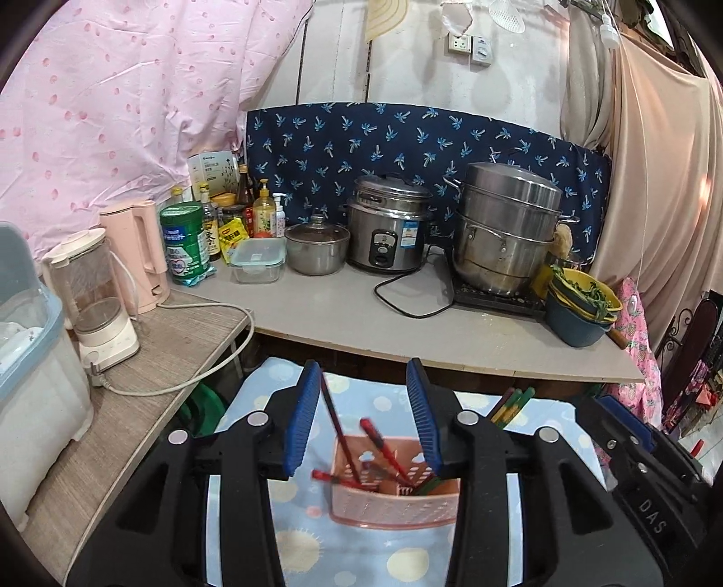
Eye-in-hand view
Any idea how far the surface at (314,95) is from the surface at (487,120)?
Approximately 667 mm
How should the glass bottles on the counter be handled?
Grip gently and keep upright.
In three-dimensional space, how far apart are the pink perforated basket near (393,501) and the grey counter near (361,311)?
Approximately 468 mm
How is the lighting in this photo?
The scene is brightly and fairly evenly lit.
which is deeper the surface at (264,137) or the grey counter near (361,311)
The surface at (264,137)
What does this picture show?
A robotic gripper is in front of a home kitchen corner with cookware and bottles on the counters and a pink basket of sticks on a cloth-covered table.
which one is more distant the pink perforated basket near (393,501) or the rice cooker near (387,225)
The rice cooker
